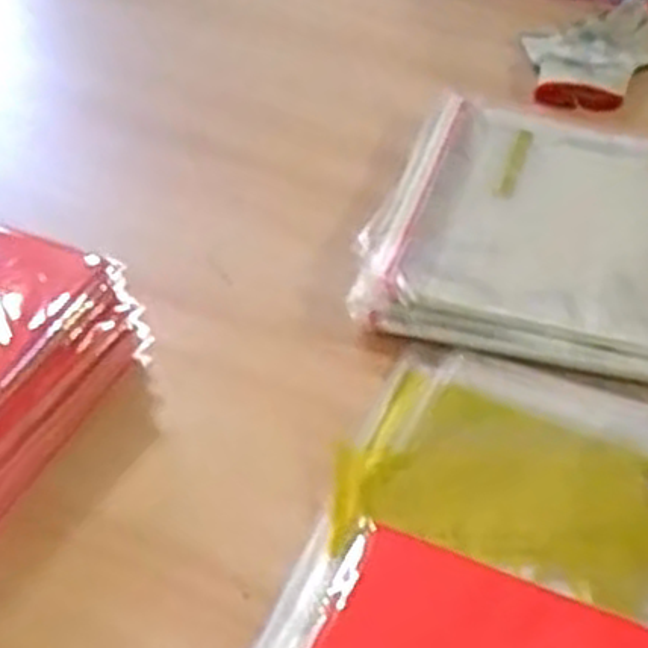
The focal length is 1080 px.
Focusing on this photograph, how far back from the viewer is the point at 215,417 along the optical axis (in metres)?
0.630

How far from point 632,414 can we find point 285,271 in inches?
9.35

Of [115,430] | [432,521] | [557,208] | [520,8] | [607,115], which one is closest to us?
[432,521]

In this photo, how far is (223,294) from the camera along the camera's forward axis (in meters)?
0.686

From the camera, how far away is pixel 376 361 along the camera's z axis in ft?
2.131

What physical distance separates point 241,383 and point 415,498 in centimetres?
13.5

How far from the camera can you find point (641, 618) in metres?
0.515

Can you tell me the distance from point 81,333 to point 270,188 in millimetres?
221

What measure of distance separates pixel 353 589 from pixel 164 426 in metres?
0.166

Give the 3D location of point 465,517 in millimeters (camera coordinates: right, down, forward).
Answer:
(73, 100, 558)

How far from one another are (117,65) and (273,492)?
0.431 metres

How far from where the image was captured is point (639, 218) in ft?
2.369

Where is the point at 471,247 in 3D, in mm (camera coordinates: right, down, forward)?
(95, -49, 688)

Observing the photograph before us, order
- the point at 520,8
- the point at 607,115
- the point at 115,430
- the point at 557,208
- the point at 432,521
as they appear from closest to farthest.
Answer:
the point at 432,521, the point at 115,430, the point at 557,208, the point at 607,115, the point at 520,8

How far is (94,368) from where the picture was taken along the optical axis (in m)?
0.599

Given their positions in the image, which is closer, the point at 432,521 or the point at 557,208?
the point at 432,521

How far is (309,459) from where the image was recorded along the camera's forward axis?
23.29 inches

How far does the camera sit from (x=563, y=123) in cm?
82.4

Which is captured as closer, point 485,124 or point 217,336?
point 217,336

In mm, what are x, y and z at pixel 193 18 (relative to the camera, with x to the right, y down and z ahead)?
(-110, -257, 902)

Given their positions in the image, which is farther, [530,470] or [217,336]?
[217,336]

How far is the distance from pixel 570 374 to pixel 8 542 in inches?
12.58

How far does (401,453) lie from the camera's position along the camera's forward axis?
590mm
